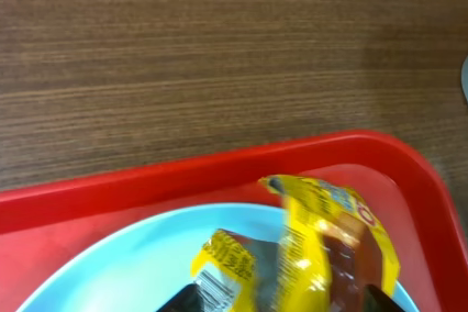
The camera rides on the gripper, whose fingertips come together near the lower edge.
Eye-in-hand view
The approach depth from the fingertips to the blue plate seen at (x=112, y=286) is about 4 centimetres.
For the fingers to line up with the blue plate, the hand should shift 7 centimetres left.
